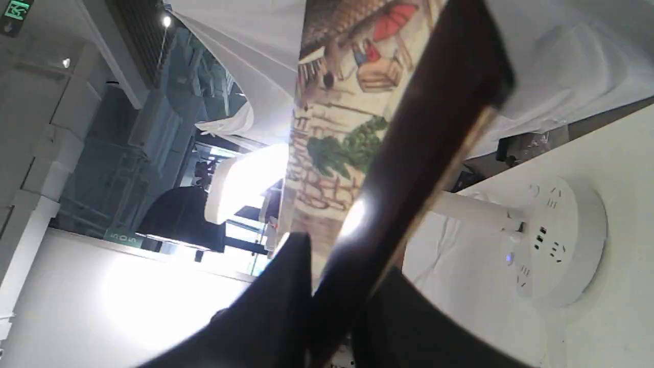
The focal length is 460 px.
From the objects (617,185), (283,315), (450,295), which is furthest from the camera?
(450,295)

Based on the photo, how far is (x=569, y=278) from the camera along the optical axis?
454 millimetres

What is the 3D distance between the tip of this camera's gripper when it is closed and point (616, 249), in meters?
0.417

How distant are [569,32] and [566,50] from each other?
95 millimetres

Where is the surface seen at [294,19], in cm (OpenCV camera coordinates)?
(-14.2, -52.9, 179.6)

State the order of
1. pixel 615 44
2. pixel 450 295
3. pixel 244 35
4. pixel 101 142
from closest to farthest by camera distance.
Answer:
pixel 450 295 < pixel 615 44 < pixel 244 35 < pixel 101 142

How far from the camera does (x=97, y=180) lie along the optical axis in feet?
15.702

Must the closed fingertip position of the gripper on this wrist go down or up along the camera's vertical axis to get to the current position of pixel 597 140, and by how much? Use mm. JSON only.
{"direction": "up", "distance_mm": 46}

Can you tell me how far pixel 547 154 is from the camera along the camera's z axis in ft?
1.925

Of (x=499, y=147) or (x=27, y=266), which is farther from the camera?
(x=27, y=266)

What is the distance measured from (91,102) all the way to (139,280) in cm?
169.1

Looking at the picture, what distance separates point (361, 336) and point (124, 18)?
4580 millimetres

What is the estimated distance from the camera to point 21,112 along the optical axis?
3.898 m

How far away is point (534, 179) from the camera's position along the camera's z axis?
0.544 metres

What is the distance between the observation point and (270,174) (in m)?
0.415

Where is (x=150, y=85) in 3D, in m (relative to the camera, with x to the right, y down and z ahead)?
(-2.089, -0.822, 5.374)

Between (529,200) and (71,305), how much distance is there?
4000 mm

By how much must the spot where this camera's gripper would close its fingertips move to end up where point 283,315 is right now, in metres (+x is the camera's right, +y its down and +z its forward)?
(-0.008, -0.003, -0.044)

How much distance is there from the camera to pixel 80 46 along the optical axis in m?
4.117

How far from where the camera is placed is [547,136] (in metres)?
1.938

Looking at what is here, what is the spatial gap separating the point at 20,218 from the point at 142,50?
1.979 meters

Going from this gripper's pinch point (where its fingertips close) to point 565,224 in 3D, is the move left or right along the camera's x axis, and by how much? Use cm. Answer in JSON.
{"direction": "right", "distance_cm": 23.6}

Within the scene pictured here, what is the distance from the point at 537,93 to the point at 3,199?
12.804 feet

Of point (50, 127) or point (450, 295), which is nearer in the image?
point (450, 295)

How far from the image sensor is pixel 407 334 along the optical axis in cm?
7.1

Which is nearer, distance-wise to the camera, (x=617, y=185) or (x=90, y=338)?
(x=617, y=185)

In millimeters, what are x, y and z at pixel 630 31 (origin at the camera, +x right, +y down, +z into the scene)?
(860, -358, 1337)
